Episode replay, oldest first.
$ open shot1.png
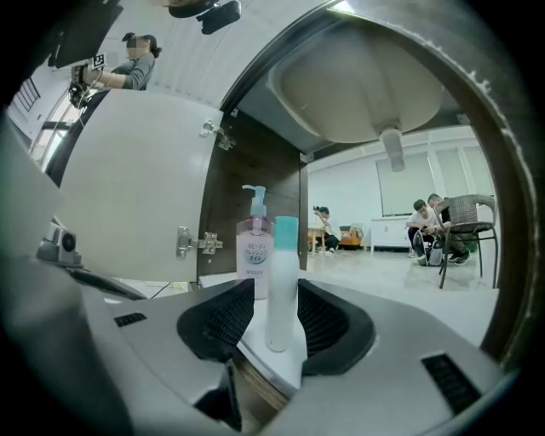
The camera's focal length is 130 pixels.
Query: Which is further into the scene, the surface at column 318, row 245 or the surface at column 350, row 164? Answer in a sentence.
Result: For the surface at column 318, row 245 versus the surface at column 350, row 164, the deeper object is the surface at column 350, row 164.
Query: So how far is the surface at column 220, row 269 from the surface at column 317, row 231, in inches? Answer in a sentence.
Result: The 3D distance between the surface at column 220, row 269 and the surface at column 317, row 231 comes to 72.6in.
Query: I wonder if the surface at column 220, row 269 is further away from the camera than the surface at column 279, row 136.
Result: no
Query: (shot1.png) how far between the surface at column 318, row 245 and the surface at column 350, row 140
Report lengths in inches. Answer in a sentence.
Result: From the surface at column 318, row 245 to the surface at column 350, row 140 it is 95.5in.
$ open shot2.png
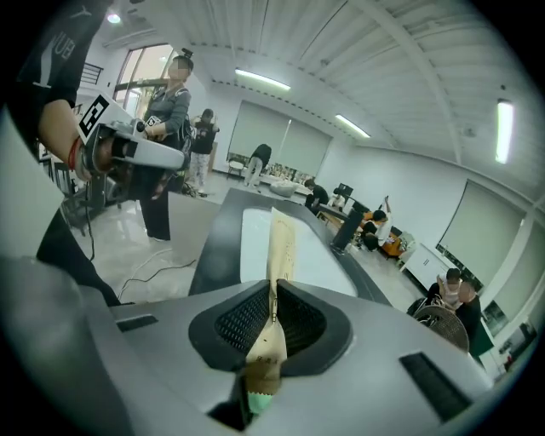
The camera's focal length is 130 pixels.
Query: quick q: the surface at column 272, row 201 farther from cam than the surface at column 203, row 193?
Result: no
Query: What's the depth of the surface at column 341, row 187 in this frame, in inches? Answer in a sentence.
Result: The estimated depth of the surface at column 341, row 187 from the camera is 172.4in.
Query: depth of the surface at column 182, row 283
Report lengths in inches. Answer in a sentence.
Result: The estimated depth of the surface at column 182, row 283 from the camera is 31.9in.
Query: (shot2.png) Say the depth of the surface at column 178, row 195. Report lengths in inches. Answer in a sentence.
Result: The scene depth at the surface at column 178, row 195 is 23.7in.
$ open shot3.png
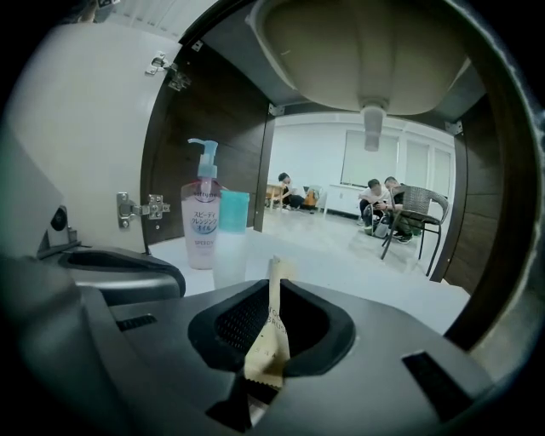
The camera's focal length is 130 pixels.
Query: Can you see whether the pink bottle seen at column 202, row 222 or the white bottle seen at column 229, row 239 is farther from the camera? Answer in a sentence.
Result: Between the white bottle seen at column 229, row 239 and the pink bottle seen at column 202, row 222, the one that lies farther from the camera is the pink bottle.
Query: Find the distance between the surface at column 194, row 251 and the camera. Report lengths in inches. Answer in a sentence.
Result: The photo places the surface at column 194, row 251 at a depth of 6.7in.
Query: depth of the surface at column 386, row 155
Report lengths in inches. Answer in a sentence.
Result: The distance from the camera to the surface at column 386, row 155 is 104.0in.
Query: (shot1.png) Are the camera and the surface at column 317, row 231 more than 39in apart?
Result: yes
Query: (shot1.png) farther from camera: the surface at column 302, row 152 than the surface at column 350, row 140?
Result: yes
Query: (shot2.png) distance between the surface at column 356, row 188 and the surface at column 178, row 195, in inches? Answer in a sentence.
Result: The distance separating the surface at column 356, row 188 and the surface at column 178, row 195 is roughly 198.7in.
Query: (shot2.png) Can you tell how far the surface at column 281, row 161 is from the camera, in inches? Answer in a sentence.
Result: The depth of the surface at column 281, row 161 is 175.3in.
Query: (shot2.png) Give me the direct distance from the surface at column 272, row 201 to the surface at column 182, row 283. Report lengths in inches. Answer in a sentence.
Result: The surface at column 272, row 201 and the surface at column 182, row 283 sit about 36.6in from each other.
